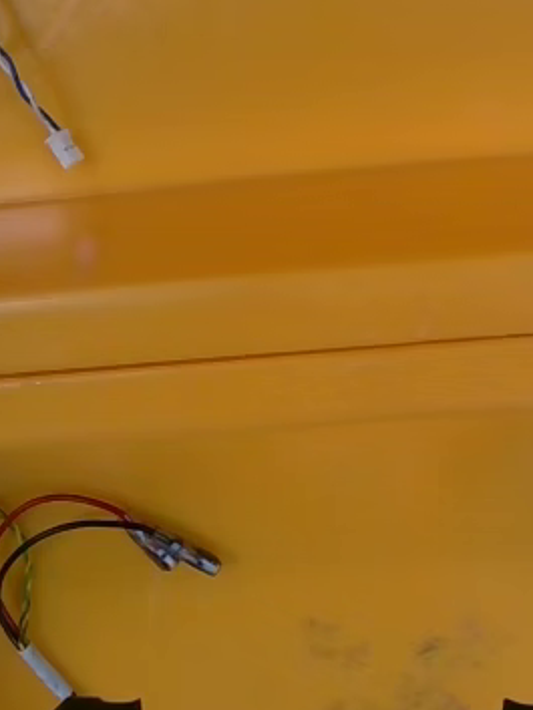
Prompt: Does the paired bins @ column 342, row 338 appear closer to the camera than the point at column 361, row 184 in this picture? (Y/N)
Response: Y

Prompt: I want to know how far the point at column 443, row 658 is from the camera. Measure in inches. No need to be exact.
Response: 10 in

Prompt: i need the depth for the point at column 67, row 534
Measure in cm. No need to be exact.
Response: 24 cm

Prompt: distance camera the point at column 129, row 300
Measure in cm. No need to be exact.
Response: 14 cm

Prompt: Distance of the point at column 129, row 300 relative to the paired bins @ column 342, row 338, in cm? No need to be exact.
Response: 4 cm

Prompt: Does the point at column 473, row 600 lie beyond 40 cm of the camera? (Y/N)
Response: N

